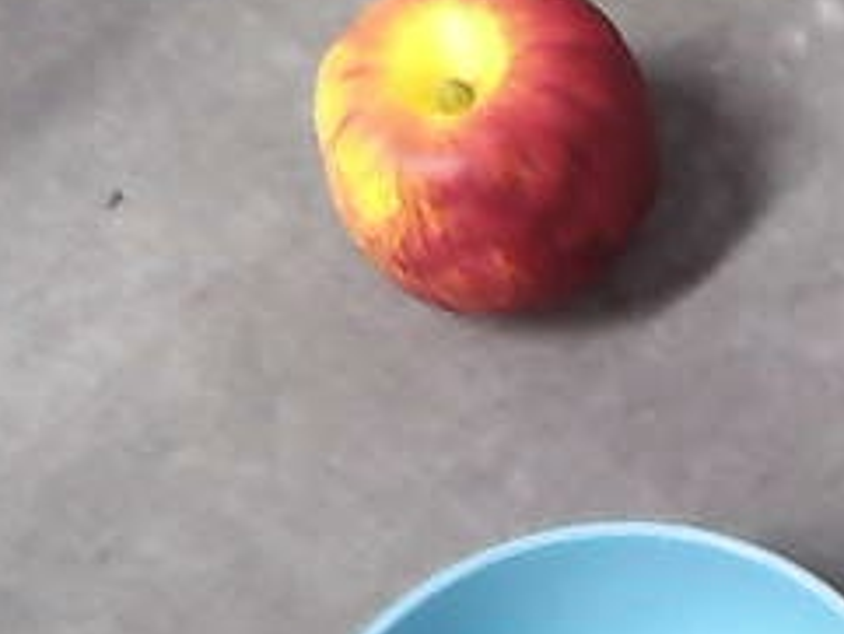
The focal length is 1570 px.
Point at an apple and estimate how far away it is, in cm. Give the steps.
Location: (481, 103)
Opposite edges: (326, 176), (647, 101)
Size in the image = √((647 − 326)² + (176 − 101)²) = 330 px
Physical size ≈ 7.0 cm
Depth = focal length × physical size / size in the image = 1570 × 7.0 / 330 = 33.3 cm
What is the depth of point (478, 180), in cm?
32.1
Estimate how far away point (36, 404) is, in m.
0.386
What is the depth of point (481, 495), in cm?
35.1
